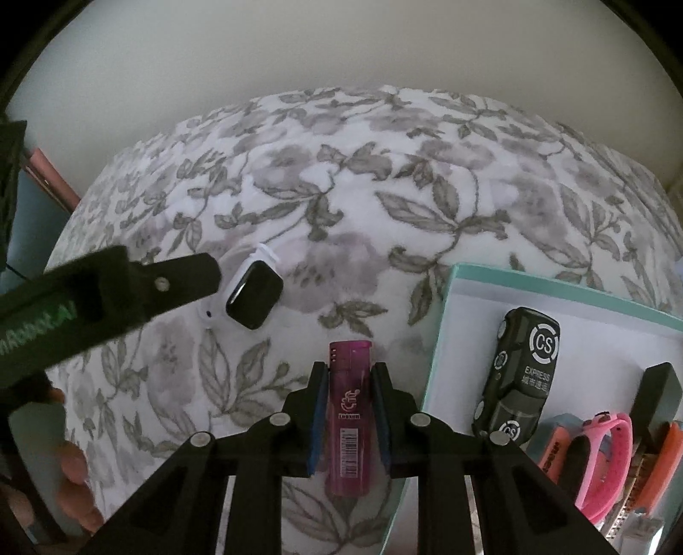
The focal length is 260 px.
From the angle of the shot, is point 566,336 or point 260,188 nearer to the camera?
point 566,336

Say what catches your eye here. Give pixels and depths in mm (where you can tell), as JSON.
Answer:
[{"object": "tray", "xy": [444, 341]}, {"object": "purple lighter", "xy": [349, 422], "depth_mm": 110}]

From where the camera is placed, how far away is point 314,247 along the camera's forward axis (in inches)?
6.69

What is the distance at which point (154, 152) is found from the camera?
0.326 m

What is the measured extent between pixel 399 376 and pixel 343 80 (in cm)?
39.2

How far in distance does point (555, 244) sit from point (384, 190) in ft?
0.437

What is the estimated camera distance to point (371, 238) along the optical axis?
0.165m

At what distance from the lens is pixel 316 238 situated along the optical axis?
17.3 centimetres

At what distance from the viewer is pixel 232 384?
14.4cm

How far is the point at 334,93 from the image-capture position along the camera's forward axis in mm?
267

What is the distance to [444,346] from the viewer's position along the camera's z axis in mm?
130

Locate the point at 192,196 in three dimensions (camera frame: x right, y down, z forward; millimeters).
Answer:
(-159, -108, 223)

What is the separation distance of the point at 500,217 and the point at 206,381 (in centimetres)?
22.6

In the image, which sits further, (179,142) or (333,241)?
(179,142)

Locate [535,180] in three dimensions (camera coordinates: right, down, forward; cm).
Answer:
(15.9, -10.1, 16.1)

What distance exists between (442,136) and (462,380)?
211 mm

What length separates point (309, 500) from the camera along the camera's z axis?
0.111 m

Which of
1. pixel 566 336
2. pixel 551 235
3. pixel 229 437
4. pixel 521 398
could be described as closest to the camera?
pixel 229 437
